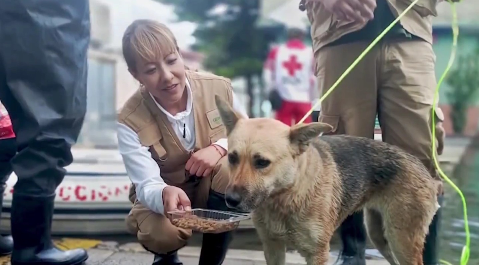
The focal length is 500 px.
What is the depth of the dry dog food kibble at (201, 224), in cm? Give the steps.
Edge pixels: (171, 220), (236, 228)
Physical span ≈ 22.5 cm
Span in the image = √((236 − 171)² + (228 − 220)²) = 65 px
Distance = focal length × physical span ÷ span in the image = 500 × 22.5 ÷ 65 = 173.1 cm
